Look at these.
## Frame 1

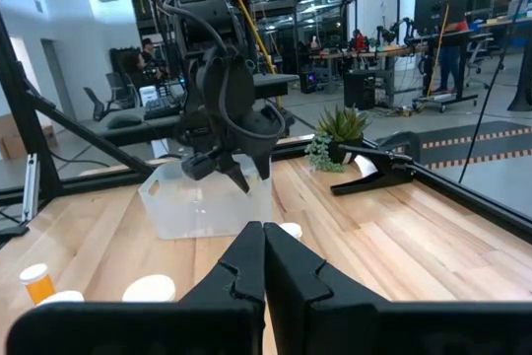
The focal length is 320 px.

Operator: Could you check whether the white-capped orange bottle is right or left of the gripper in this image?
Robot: left
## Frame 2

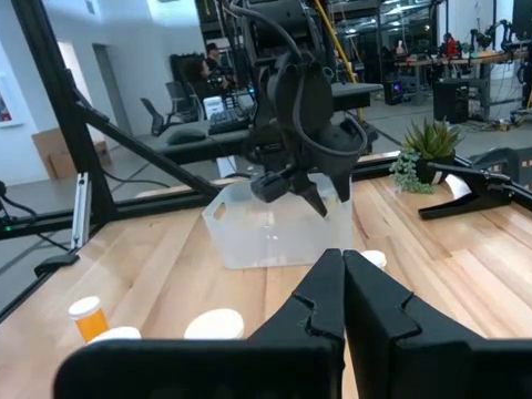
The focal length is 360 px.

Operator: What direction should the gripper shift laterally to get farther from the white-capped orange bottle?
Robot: right
